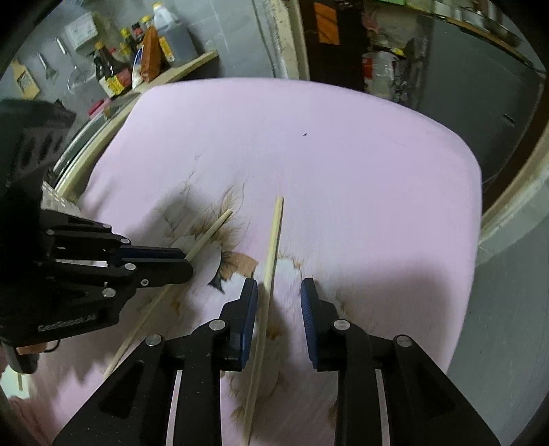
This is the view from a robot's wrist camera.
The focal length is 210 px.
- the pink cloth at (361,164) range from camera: 149 millimetres
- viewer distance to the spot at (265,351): 108 millimetres
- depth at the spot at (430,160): 135 millimetres
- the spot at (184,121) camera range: 226 millimetres
